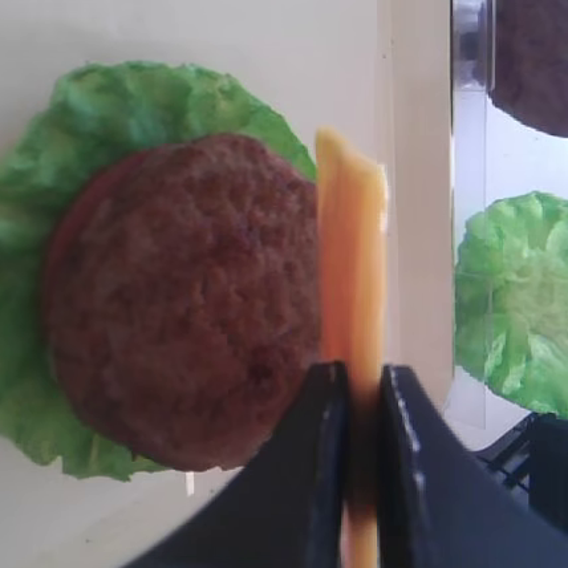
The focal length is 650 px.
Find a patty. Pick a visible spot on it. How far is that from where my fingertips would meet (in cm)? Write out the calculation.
Where the fingertips would meet: at (362, 392), depth ≈ 12.1 cm
Patty: at (183, 303), depth ≈ 16.7 cm
Ahead = object depth − fingertip depth = 16.7 − 12.1 = 4.6 cm
Right of the fingertips ≈ -4.5 cm
Down from the fingertips ≈ -1.2 cm
Straight-line distance = √(ahead² + right² + down²) = √(4.6² + (-4.5)² + (-1.2)²) = 6.5 cm
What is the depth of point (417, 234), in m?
0.290
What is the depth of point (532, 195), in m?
0.313
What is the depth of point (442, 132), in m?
0.273
